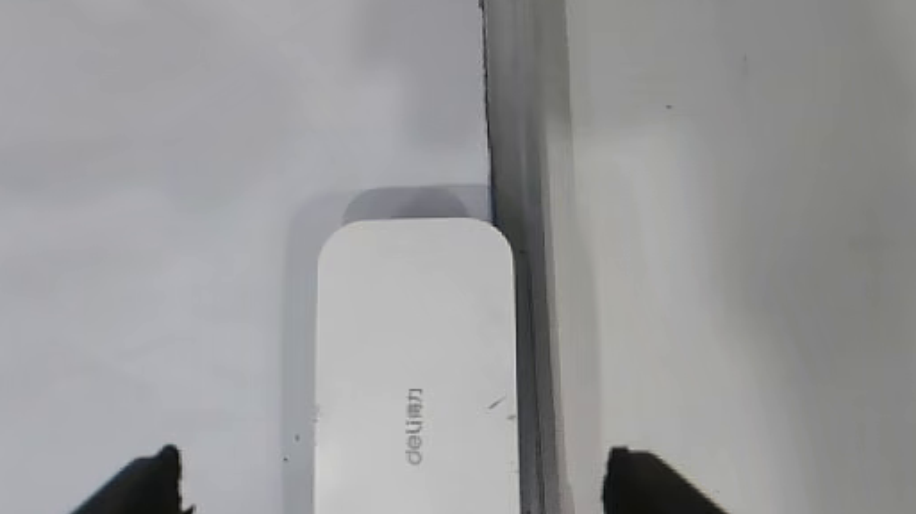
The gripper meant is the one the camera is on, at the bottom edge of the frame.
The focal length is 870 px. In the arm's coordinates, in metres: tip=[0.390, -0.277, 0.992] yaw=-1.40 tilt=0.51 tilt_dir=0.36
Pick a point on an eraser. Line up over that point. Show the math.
Eraser: pixel (413, 438)
Where the gripper would land: (426, 445)
Error right in the picture ~ -0.004 m
Error up in the picture ~ 0.002 m
Picture right, in the arm's axes = (cos(yaw), sin(yaw)) = (cos(-1.40), sin(-1.40)) = (0.170, -0.985)
Picture up, in the arm's axes = (-sin(yaw), cos(yaw)) = (0.985, 0.170)
Move = error right * picture right + error up * picture up = -0.004 * (0.170, -0.985) + 0.002 * (0.985, 0.170) = (0.001, 0.004) m
Goal = tip + move = (0.390, -0.277) + (0.001, 0.004) = (0.391, -0.273) m
Distance to move = sqrt(0.001**2 + 0.004**2) = 0.004 m
Lined up before the move (within 0.02 m)? 0.004 < 0.02, so yes
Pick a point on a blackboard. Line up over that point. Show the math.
Blackboard: pixel (418, 325)
Where the gripper would land: (426, 445)
Error right in the picture ~ -0.002 m
Error up in the picture ~ 0.036 m
Picture right, in the arm's axes = (cos(yaw), sin(yaw)) = (cos(-1.40), sin(-1.40)) = (0.170, -0.985)
Picture up, in the arm's axes = (-sin(yaw), cos(yaw)) = (0.985, 0.170)
Move = error right * picture right + error up * picture up = -0.002 * (0.170, -0.985) + 0.036 * (0.985, 0.170) = (0.035, 0.008) m
Goal = tip + move = (0.390, -0.277) + (0.035, 0.008) = (0.425, -0.269) m
Distance to move = sqrt(0.035**2 + 0.008**2) = 0.036 m
Lined up before the move (within 0.02 m)? 0.036 >= 0.02, so no
